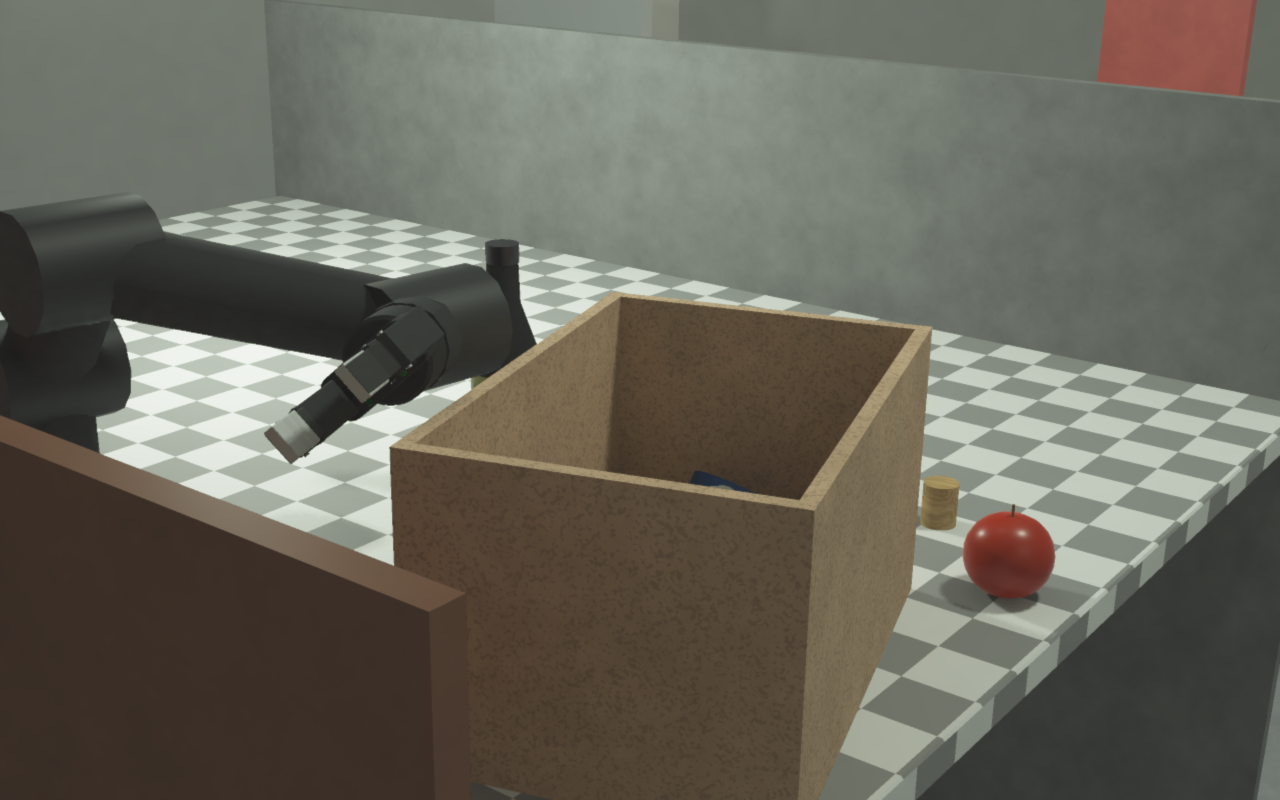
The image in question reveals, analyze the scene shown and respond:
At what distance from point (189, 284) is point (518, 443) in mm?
290

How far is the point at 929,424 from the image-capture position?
5.364ft

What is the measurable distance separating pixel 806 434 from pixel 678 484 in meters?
0.373

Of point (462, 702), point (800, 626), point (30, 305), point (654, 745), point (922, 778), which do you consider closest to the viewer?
point (462, 702)

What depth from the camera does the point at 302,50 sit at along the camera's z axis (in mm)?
2530

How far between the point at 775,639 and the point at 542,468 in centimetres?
16.5

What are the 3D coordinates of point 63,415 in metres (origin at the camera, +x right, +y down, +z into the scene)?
(-0.461, 0.012, 1.255)

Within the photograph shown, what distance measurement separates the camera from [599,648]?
931mm

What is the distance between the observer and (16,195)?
4.171 m

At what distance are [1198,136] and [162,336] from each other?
1211 millimetres

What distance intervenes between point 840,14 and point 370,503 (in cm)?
377.9

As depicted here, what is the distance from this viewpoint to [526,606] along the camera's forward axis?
36.99 inches

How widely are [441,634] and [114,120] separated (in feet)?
12.917

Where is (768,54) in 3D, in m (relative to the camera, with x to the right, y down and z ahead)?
(0.164, -0.441, 2.006)

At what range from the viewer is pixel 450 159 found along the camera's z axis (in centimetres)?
239.2

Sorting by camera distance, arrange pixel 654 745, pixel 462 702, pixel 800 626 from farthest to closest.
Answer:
pixel 654 745
pixel 800 626
pixel 462 702

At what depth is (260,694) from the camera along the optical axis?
66.1cm

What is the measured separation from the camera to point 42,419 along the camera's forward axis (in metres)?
1.242

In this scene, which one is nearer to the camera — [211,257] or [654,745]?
[654,745]

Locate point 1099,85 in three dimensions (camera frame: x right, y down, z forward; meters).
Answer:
(0.514, -0.352, 1.757)

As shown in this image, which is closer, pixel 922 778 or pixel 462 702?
pixel 462 702

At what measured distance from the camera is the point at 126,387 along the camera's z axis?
1282 mm

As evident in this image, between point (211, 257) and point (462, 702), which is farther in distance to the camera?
point (211, 257)
